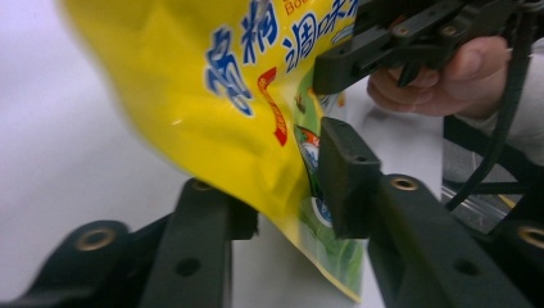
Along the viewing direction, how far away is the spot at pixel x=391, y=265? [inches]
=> 3.0
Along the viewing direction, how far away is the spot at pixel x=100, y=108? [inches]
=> 7.2
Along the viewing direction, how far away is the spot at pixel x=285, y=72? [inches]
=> 4.8
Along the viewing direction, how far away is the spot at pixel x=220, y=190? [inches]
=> 3.0
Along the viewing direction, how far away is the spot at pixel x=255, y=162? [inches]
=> 3.4
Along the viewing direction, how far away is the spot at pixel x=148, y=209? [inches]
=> 5.8
